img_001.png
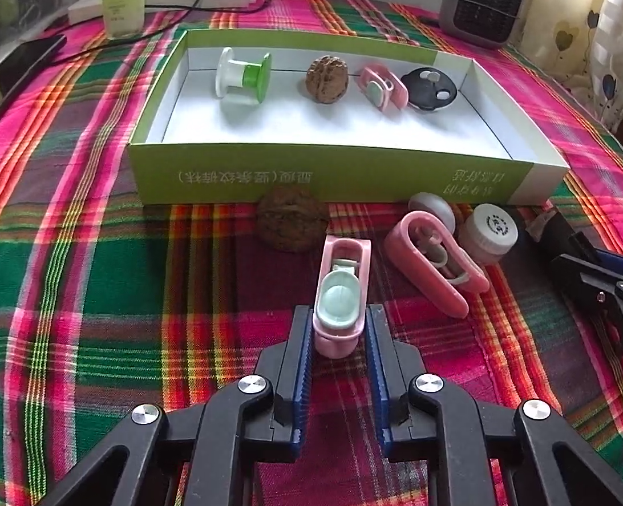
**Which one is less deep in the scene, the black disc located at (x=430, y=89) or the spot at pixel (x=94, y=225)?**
the spot at pixel (x=94, y=225)

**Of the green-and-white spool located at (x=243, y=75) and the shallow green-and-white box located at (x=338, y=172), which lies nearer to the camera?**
the shallow green-and-white box

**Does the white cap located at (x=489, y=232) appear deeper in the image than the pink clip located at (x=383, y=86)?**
nope

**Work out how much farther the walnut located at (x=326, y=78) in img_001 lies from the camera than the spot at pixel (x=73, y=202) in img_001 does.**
about 5.3cm

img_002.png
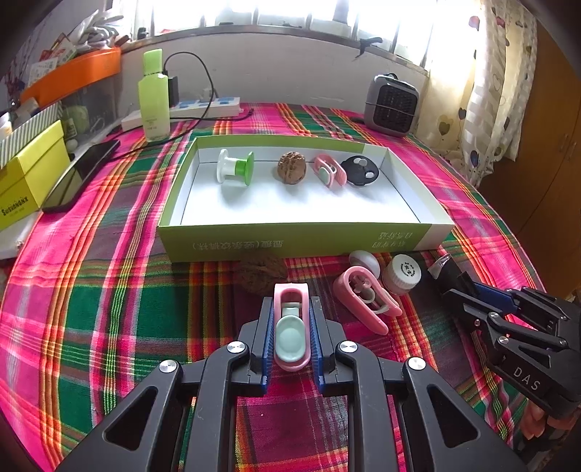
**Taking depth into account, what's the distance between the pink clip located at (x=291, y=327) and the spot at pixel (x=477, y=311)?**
about 13.0cm

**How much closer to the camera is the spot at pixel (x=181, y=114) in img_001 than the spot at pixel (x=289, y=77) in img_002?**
28.5cm

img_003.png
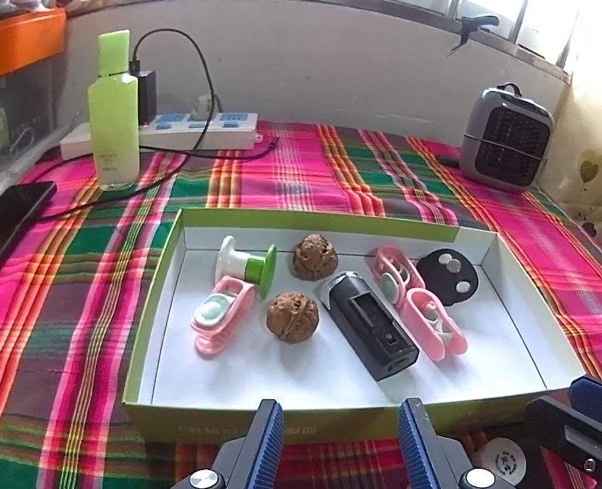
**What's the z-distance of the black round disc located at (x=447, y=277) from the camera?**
about 23.6cm

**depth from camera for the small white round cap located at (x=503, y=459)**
about 13.1cm

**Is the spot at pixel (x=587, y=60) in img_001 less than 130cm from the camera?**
yep

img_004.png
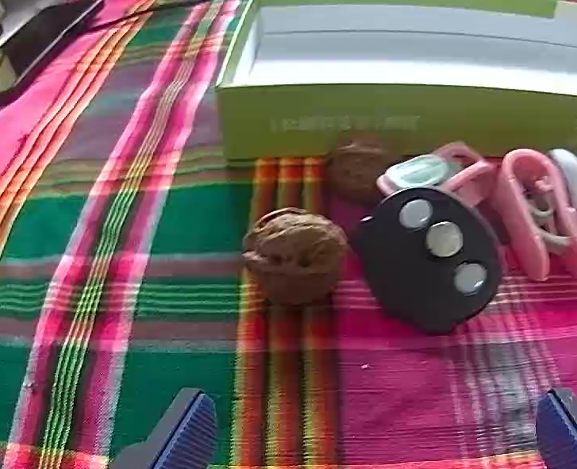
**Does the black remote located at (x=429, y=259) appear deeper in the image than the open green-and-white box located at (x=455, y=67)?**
nope

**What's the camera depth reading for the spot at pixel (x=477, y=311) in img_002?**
about 11.1cm

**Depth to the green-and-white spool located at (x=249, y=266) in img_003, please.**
about 21.3cm

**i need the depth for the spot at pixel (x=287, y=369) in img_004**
about 14.0cm

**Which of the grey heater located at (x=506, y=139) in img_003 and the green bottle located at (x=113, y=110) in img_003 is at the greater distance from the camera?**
the grey heater

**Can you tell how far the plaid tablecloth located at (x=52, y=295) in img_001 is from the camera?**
about 12.4cm

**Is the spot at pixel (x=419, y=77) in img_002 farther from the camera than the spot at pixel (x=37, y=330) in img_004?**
yep

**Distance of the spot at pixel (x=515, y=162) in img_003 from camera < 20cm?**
nope

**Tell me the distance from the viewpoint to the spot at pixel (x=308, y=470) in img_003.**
about 14.1cm

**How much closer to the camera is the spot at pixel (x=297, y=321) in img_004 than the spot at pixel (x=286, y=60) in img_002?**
29.3cm

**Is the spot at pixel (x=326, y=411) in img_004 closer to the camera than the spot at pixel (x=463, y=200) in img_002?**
yep

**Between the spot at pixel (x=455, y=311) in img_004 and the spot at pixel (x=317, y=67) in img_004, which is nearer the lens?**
the spot at pixel (x=455, y=311) in img_004

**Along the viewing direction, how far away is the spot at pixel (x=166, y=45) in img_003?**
about 50.6cm

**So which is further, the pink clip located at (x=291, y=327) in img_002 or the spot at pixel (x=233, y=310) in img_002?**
the spot at pixel (x=233, y=310) in img_002

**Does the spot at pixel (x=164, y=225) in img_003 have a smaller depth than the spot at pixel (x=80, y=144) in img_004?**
nope

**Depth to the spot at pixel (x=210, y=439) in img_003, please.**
about 14.1cm

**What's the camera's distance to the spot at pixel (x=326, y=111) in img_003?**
about 60.7cm

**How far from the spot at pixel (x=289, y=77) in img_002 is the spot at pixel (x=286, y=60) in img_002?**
about 5.5cm

